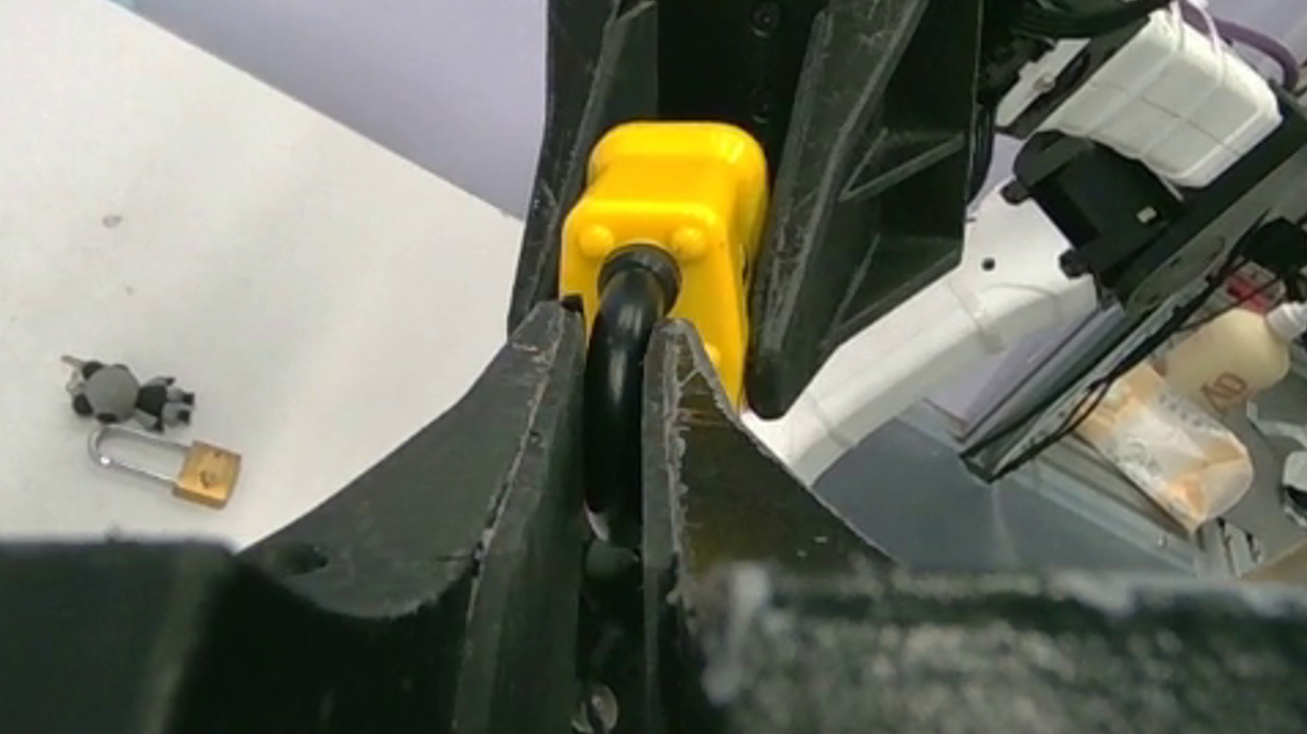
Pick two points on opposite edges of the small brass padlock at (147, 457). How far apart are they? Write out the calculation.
Real size ≈ 7.7 cm
Edges: (87, 440), (235, 483)
Size in the image = √((235 - 87)² + (483 - 440)²) = 154 px
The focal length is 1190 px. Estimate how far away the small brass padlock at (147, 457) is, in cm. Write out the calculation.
Depth = focal length · real size / size in the image = 1190 · 7.7 / 154 = 59.5 cm
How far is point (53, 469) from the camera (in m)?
0.58
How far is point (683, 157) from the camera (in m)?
0.17
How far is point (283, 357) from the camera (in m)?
0.69
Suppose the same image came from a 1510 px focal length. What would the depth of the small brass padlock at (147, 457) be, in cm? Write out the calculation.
Depth = focal length · real size / size in the image = 1510 · 7.7 / 154 = 75.5 cm
